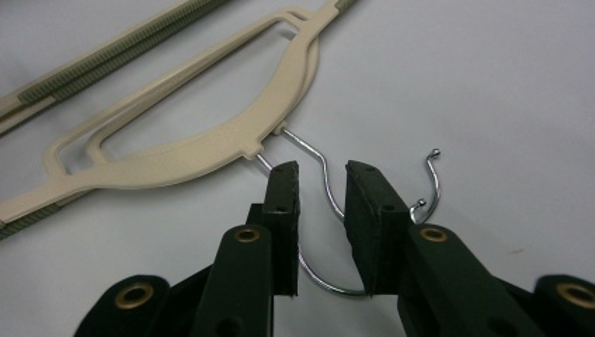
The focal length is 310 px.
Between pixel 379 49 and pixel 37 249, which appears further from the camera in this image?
pixel 379 49

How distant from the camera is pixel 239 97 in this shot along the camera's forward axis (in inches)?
6.56

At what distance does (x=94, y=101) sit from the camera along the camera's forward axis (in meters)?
0.178

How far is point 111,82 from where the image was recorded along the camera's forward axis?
18.7 centimetres

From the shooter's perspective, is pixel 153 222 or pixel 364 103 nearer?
pixel 153 222

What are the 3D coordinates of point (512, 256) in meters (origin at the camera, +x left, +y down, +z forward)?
(-0.077, 0.031, 0.108)

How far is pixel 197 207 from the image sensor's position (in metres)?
0.134

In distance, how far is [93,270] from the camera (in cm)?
12.3

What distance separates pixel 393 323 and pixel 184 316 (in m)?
0.072

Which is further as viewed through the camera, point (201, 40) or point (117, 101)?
point (201, 40)

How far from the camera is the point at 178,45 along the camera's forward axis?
19.8 centimetres

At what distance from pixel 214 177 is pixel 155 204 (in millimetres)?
29

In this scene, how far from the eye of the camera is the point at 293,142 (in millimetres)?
146

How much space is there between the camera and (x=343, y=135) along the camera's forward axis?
0.145 meters

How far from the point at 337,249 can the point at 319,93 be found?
0.273ft

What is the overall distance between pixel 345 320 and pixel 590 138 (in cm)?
12.8

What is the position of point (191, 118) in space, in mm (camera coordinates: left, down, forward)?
(56, -26, 162)

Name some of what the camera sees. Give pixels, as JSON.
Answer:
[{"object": "wire hooks", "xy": [329, 193]}]
